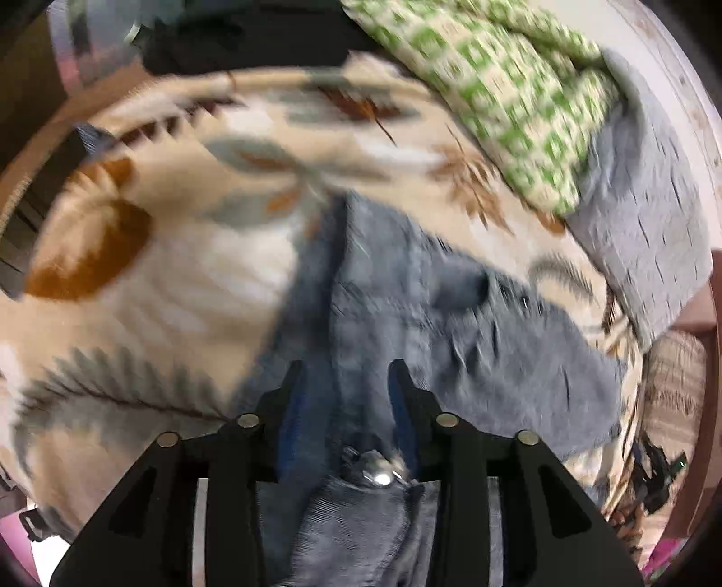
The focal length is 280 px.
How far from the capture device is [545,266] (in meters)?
0.298

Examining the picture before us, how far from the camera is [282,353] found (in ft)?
0.536

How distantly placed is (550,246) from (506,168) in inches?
5.18

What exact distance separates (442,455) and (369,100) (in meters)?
0.330

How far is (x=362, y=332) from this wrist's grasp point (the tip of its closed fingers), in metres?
0.038

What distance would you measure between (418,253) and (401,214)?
0.120 ft

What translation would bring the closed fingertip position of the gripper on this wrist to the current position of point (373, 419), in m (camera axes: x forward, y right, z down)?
(0.016, 0.015, 0.035)

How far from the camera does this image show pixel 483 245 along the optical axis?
0.255 m

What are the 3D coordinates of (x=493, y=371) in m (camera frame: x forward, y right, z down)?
(0.184, 0.110, 0.058)

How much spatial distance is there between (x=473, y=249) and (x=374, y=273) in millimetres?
127

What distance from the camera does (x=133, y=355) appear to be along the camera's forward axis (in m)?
0.130

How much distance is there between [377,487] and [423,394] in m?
0.090

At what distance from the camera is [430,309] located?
0.621 feet

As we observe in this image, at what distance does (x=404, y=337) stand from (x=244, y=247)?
0.120 meters

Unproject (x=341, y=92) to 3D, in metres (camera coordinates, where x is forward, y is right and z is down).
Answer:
(0.249, -0.007, -0.226)

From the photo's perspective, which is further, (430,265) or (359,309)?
(430,265)

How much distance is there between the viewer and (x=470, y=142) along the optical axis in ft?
0.977

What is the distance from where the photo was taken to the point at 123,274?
0.138 meters

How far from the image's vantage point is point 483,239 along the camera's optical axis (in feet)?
0.847

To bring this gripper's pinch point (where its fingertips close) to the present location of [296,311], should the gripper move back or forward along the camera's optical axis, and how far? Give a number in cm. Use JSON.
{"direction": "forward", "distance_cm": 4.4}

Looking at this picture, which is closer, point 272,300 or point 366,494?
point 366,494

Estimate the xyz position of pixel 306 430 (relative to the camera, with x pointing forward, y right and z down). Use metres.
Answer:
(0.143, -0.023, 0.076)

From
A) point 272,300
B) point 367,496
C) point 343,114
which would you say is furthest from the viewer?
point 343,114

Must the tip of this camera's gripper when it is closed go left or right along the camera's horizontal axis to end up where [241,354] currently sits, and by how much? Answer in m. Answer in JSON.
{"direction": "left", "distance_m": 0.064}

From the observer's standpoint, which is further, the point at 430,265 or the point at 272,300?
the point at 430,265

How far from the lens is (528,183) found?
28.9 cm

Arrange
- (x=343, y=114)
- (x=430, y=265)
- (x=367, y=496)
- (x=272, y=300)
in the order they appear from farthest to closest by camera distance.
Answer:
(x=343, y=114) → (x=430, y=265) → (x=272, y=300) → (x=367, y=496)
